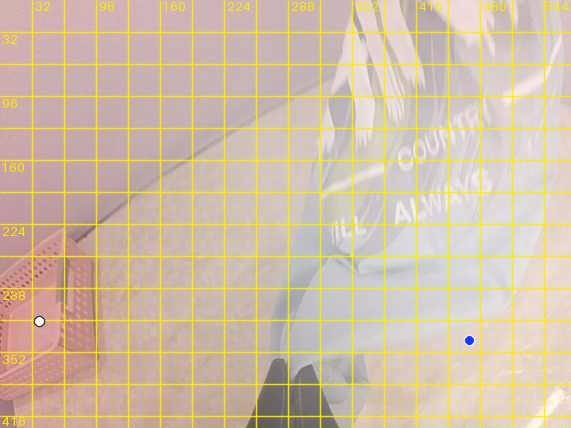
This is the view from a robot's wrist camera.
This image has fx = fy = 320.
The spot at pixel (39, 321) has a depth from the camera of 16.4 in.
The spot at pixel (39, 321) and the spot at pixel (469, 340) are 25.2 in apart.
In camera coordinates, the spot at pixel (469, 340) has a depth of 10.1 in.
